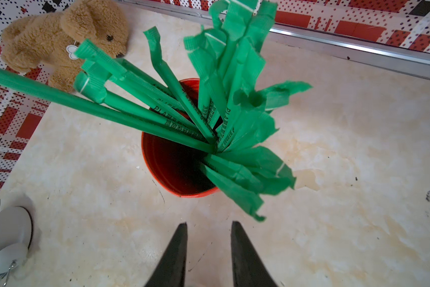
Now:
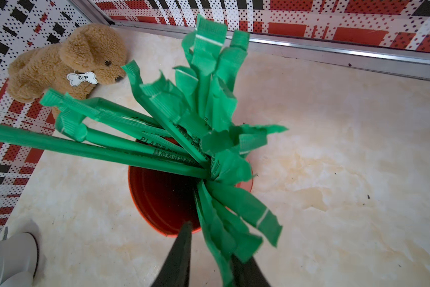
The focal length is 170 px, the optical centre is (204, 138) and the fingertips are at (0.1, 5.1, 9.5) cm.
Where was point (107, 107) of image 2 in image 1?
[130, 70]
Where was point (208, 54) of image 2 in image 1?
[240, 19]
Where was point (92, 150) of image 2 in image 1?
[110, 113]
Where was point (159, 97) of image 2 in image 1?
[196, 53]
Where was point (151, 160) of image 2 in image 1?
[163, 129]
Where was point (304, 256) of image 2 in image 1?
[295, 230]
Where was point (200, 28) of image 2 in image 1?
out of view
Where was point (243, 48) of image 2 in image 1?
[271, 17]
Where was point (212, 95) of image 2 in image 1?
[236, 61]
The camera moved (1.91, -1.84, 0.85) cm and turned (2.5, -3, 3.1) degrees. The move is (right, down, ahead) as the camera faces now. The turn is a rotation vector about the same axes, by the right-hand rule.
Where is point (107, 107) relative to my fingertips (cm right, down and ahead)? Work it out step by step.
In image 1: (130, 70)
Lens distortion: small
Corrected for the turn = (130, 70) rotated by (-2.5, 3, -3.1) degrees = (138, 83)
Parallax in x = 138 - 107 = 31 px
Pixels from centre = 138 - 204 = -66 px
Depth = (focal length · move right - pixels from centre · move ahead) / parallax = (170 · 1.91 - (-66) · 0.85) / 31 = (324.7 - (-56.1)) / 31 = 380.8 / 31 = 12.3 cm
Right of the camera ≈ -7.1 cm
Down from the camera ≈ -2.1 cm
Offset = (right, down, depth) - fingertips = (-7.1, -2.1, 12.3) - (0.1, 5.1, 9.5) = (-7.2, -7.2, 2.8) cm
Would the fingertips close on that exact spot? no
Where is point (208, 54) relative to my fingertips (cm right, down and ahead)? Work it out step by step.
In image 1: (240, 19)
Lens distortion: small
Corrected for the turn = (240, 19) rotated by (-2.5, 3, -3.1) degrees = (242, 27)
Parallax in x = 242 - 208 = 34 px
Pixels from centre = 242 - 204 = 38 px
Depth = (focal length · move right - pixels from centre · move ahead) / parallax = (170 · 1.91 - 38 · 0.85) / 34 = (324.7 - 32.3) / 34 = 292.4 / 34 = 8.6 cm
Right of the camera ≈ 0.2 cm
Down from the camera ≈ -4.0 cm
Offset = (right, down, depth) - fingertips = (0.2, -4.0, 8.6) - (0.1, 5.1, 9.5) = (0.1, -9.1, -0.9) cm
Would the fingertips close on that exact spot? no
